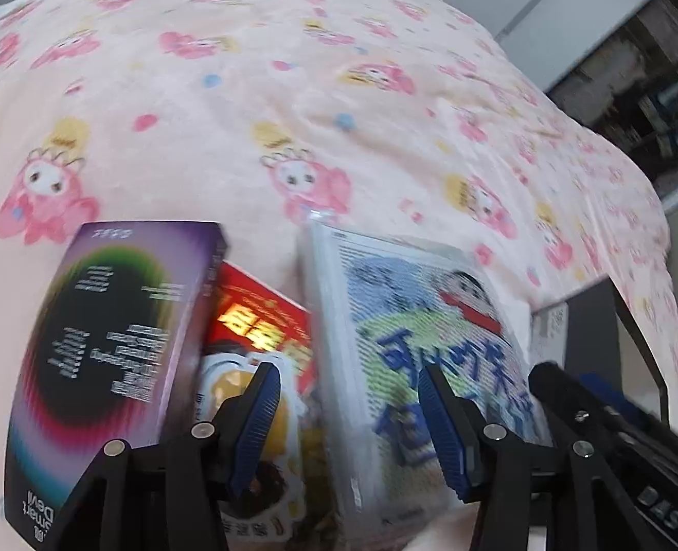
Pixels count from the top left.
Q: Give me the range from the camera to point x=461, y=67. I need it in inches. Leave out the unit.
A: 18.3
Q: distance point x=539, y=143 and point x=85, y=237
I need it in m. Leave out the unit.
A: 0.696
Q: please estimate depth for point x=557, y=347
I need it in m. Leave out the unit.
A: 0.237
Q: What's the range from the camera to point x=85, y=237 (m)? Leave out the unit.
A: 0.129
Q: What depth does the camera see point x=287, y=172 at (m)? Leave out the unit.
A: 0.218
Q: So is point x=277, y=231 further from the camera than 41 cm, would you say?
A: No.
